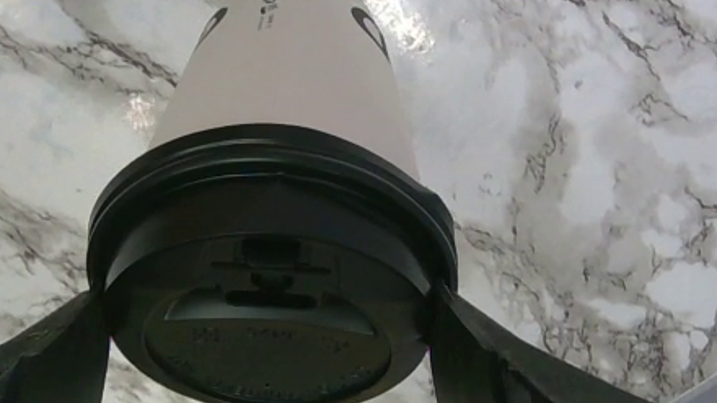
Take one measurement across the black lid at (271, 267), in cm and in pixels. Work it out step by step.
Real size ≈ 8.0 cm
Endpoints: (88, 257), (456, 278)
Apparent size = √((456 - 88)² + (278 - 257)²) = 369 px
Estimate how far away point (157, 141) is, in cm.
14.6
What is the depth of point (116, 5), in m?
0.285
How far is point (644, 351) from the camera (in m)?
0.396
